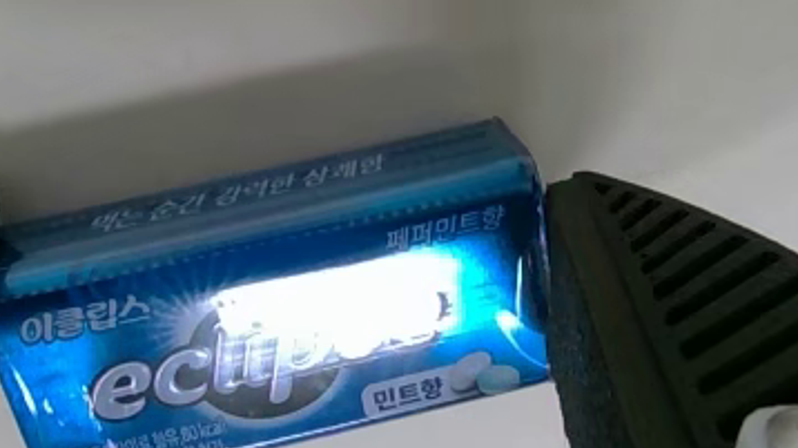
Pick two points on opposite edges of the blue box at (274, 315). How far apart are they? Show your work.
Physical size ~ 3.8 cm
Opposite edges: (241, 174), (303, 436)
Size in pixels = sqrt((303 - 241)**2 + (436 - 174)**2) = 269 px
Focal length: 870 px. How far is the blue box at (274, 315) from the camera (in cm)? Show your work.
Distance = focal length * physical size / size in pixels = 870 * 3.8 / 269 = 12.3 cm
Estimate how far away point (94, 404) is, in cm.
11.7
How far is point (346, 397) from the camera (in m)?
0.122
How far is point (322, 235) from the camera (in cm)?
11.4
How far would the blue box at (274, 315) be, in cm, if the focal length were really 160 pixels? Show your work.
Distance = focal length * physical size / size in pixels = 160 * 3.8 / 269 = 2.3 cm
